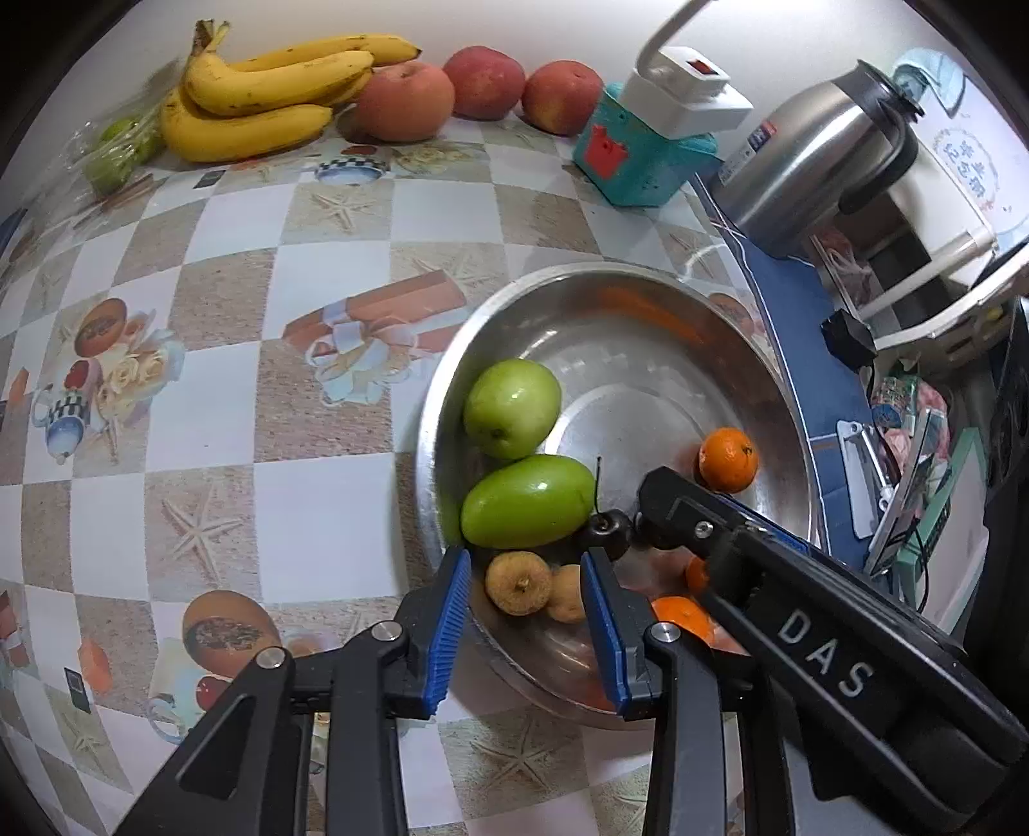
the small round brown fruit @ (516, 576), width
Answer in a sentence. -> The width of the small round brown fruit @ (516, 576) is 26 millimetres.
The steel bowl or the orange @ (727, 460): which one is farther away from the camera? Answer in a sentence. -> Of the two, the steel bowl and the orange @ (727, 460), the farther is the steel bowl.
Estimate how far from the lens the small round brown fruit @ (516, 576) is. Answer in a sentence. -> The distance between the lens and the small round brown fruit @ (516, 576) is 150 millimetres.
